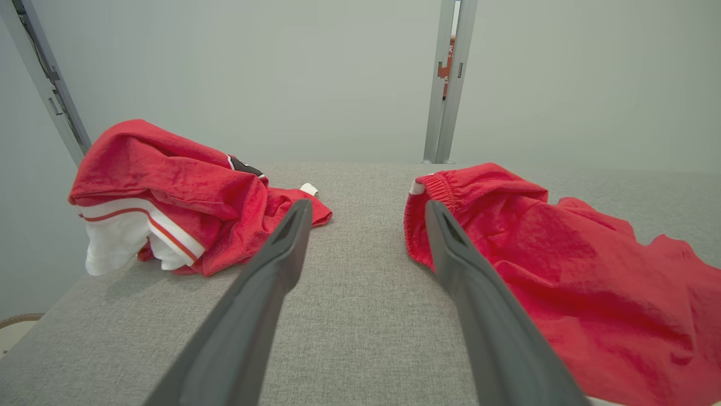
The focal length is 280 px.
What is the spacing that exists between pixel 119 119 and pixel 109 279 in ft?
2.251

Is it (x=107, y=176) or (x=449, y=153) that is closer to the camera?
(x=107, y=176)

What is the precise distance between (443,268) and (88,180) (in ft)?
0.829

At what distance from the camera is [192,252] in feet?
0.757

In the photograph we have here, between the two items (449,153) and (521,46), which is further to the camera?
(449,153)

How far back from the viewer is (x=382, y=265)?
0.851 feet

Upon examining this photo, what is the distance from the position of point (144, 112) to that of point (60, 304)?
65.1 cm

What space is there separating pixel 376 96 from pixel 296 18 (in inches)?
10.09

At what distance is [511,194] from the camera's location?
22.8 cm

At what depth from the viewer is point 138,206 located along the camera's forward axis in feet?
0.733

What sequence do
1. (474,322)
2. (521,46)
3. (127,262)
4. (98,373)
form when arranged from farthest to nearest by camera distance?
(521,46) → (127,262) → (98,373) → (474,322)

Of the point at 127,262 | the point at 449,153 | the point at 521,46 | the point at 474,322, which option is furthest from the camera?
the point at 449,153

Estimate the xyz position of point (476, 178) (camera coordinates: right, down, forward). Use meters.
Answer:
(0.092, -0.013, 0.219)

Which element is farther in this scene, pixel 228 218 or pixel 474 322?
pixel 228 218

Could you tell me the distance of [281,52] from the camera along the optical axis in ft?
2.148

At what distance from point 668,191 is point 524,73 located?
1.368ft

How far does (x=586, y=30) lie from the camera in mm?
629

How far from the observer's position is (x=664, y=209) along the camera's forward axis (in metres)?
0.344

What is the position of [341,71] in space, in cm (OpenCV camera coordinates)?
(-4.8, -30.3, 67.9)

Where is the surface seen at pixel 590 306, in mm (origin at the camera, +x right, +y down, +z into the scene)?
(168, 82, 195)

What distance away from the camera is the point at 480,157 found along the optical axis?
2.595 feet

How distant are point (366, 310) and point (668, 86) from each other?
3.326 feet

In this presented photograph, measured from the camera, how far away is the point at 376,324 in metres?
0.212
